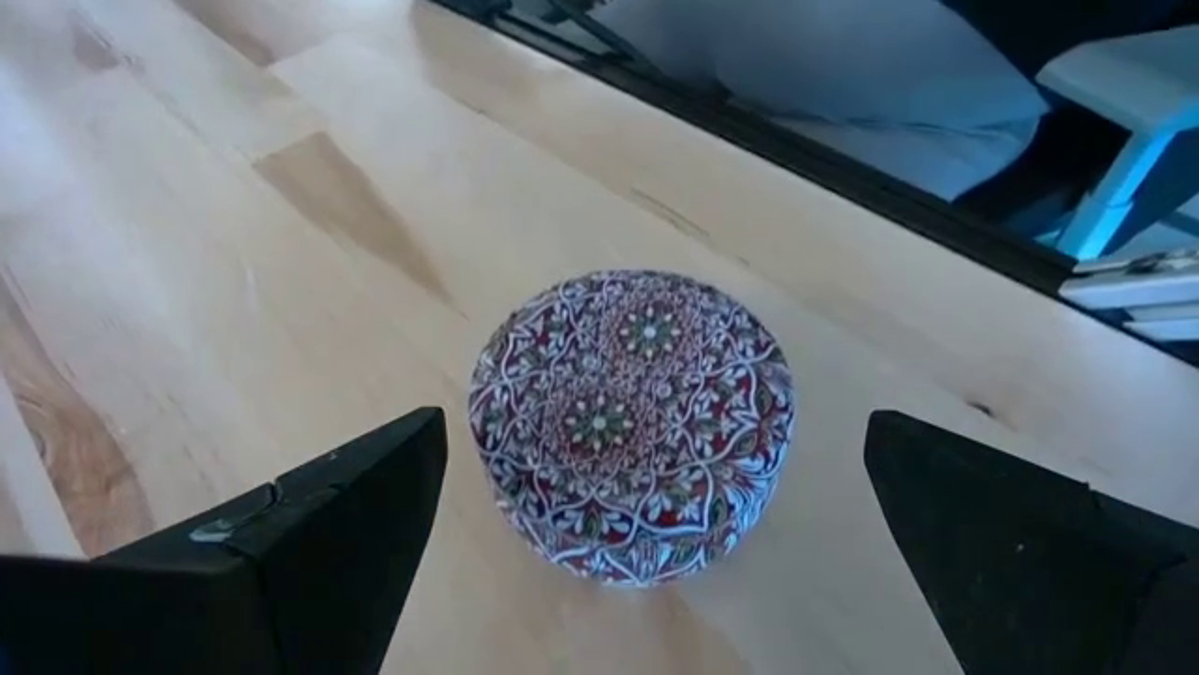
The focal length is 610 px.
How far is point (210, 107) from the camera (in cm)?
28.9
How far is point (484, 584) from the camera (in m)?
0.145
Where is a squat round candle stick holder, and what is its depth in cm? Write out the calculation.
Location: (634, 400)
Edge pixels: (487, 474), (787, 374)
Size in the image = sqrt((787 - 487)^2 + (474 - 374)^2) = 316 px
Actual size: about 6.9 cm
Distance = focal length * actual size / size in the image = 610 * 6.9 / 316 = 13.3 cm
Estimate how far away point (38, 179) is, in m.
0.255
